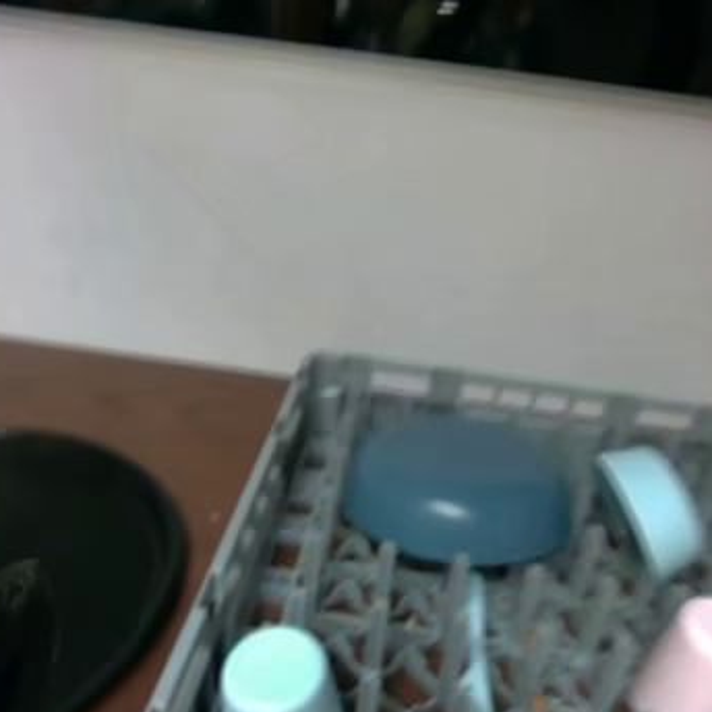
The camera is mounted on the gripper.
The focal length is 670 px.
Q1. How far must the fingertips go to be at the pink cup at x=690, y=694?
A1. My estimate: 16.2 inches.

